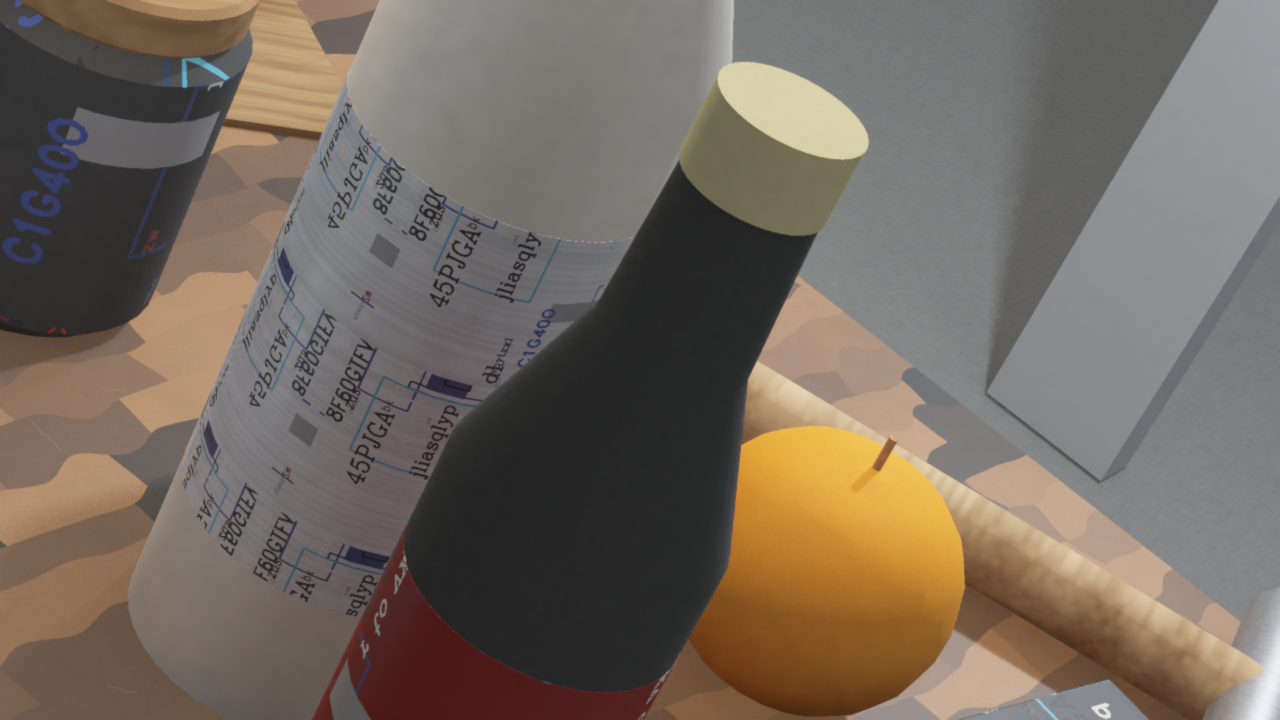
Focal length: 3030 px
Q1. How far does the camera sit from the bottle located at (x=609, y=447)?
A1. Depth: 0.559 m.

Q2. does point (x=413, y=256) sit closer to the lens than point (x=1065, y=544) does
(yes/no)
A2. Yes.

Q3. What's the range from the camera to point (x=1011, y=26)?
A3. Maybe 3.026 m.

